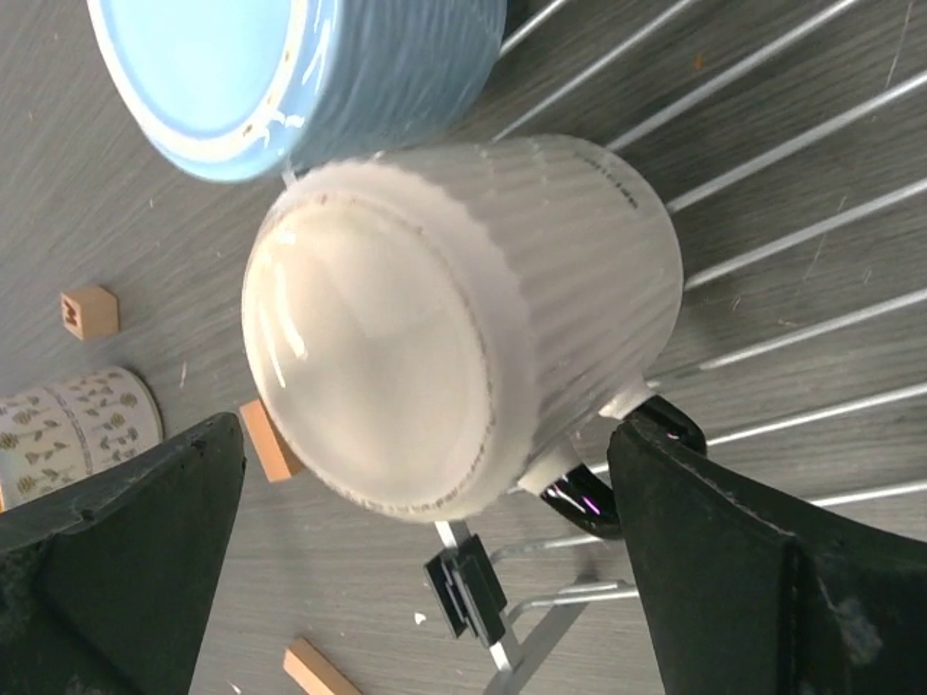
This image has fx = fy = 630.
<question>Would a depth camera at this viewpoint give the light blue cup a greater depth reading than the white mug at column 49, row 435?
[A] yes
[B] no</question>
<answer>B</answer>
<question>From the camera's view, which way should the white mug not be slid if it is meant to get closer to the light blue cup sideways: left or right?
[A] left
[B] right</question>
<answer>A</answer>
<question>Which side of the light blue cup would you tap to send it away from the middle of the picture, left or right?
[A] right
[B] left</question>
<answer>A</answer>
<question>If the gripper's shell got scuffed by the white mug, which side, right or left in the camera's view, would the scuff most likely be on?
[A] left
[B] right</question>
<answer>A</answer>
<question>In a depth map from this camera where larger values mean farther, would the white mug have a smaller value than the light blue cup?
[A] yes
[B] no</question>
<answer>B</answer>
